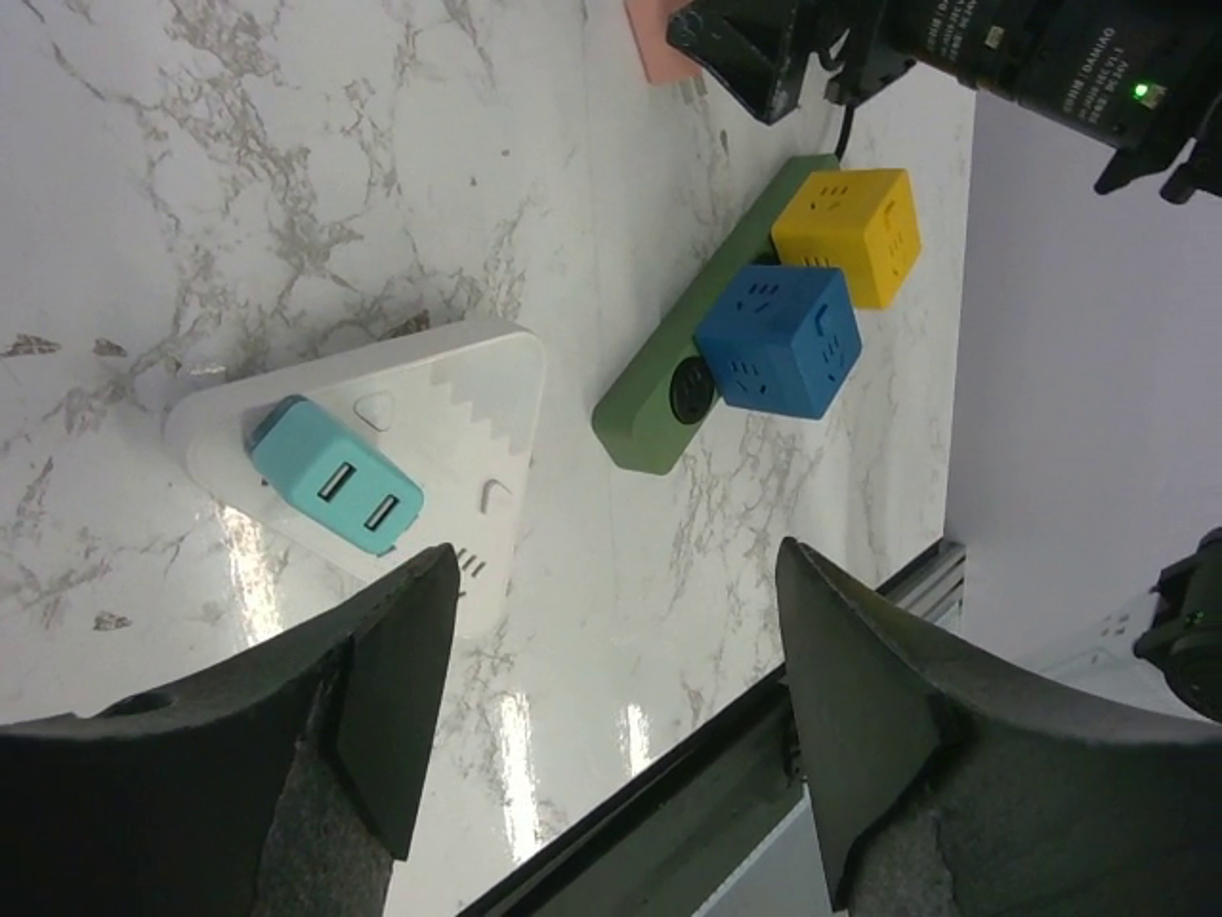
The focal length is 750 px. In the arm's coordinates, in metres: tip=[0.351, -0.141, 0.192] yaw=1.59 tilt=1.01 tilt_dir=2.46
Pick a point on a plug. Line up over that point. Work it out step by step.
Plug: pixel (319, 467)
Where the gripper would land: (369, 485)
Error right in the image ~ -0.014 m
Error up in the image ~ 0.007 m
Image right, in the arm's axes = (cos(yaw), sin(yaw)) = (cos(1.59), sin(1.59)) = (-0.019, 1.000)
Image up, in the arm's axes = (-sin(yaw), cos(yaw)) = (-1.000, -0.019)
Move = error right * image right + error up * image up = -0.014 * (-0.019, 1.000) + 0.007 * (-1.000, -0.019) = (-0.007, -0.014) m
Target = tip + move = (0.351, -0.141) + (-0.007, -0.014) = (0.344, -0.155) m
Length of the move = sqrt((-0.007)**2 + (-0.014)**2) = 0.016 m
Already lined up (within 0.02 m)? 0.016 < 0.02, so yes
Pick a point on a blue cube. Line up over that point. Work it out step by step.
Blue cube: pixel (778, 342)
Where the gripper would land: (369, 485)
Error right in the image ~ 0.214 m
Error up in the image ~ 0.038 m
Image right, in the arm's axes = (cos(yaw), sin(yaw)) = (cos(1.59), sin(1.59)) = (-0.019, 1.000)
Image up, in the arm's axes = (-sin(yaw), cos(yaw)) = (-1.000, -0.019)
Move = error right * image right + error up * image up = 0.214 * (-0.019, 1.000) + 0.038 * (-1.000, -0.019) = (-0.042, 0.213) m
Target = tip + move = (0.351, -0.141) + (-0.042, 0.213) = (0.309, 0.072) m
Length of the move = sqrt((-0.042)**2 + 0.213**2) = 0.217 m
Already lined up (within 0.02 m)? 0.217 >= 0.02, so no
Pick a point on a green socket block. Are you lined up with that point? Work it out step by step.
Green socket block: pixel (655, 409)
Where the gripper would land: (369, 485)
Error right in the image ~ 0.187 m
Error up in the image ~ 0.003 m
Image right, in the arm's axes = (cos(yaw), sin(yaw)) = (cos(1.59), sin(1.59)) = (-0.019, 1.000)
Image up, in the arm's axes = (-sin(yaw), cos(yaw)) = (-1.000, -0.019)
Move = error right * image right + error up * image up = 0.187 * (-0.019, 1.000) + 0.003 * (-1.000, -0.019) = (-0.007, 0.187) m
Target = tip + move = (0.351, -0.141) + (-0.007, 0.187) = (0.344, 0.046) m
Length of the move = sqrt((-0.007)**2 + 0.187**2) = 0.187 m
Lined up (within 0.02 m)? 0.187 >= 0.02, so no
